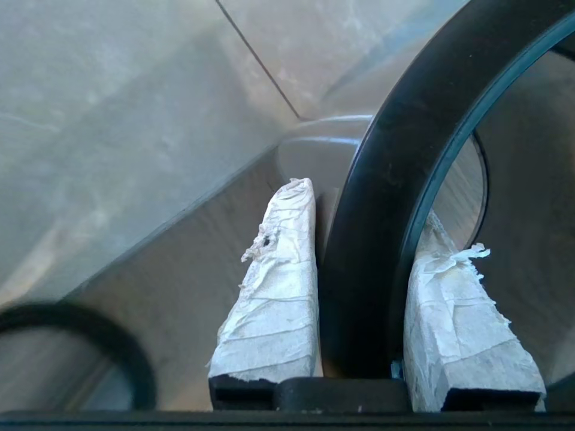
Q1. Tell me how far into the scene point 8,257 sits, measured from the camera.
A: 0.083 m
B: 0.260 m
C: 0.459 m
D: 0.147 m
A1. C: 0.459 m

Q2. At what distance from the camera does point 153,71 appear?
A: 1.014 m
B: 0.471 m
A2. B: 0.471 m

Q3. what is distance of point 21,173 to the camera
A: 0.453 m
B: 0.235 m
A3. A: 0.453 m

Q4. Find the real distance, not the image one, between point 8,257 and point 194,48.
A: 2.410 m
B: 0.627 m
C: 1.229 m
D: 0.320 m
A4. D: 0.320 m

